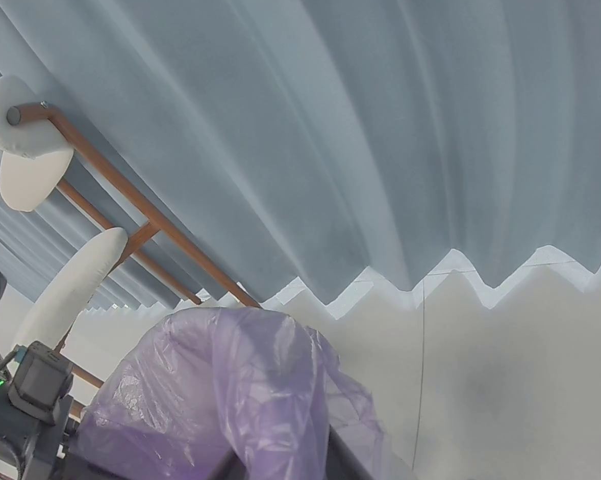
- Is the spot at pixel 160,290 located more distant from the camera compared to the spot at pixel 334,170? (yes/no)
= Yes.
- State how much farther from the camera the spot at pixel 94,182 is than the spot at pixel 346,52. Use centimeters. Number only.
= 33.8
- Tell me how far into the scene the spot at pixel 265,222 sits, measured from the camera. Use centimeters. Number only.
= 46.0
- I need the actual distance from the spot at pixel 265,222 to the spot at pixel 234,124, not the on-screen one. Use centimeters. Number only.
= 16.9
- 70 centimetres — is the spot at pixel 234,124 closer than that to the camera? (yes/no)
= Yes.
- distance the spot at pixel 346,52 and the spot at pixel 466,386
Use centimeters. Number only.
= 50.9
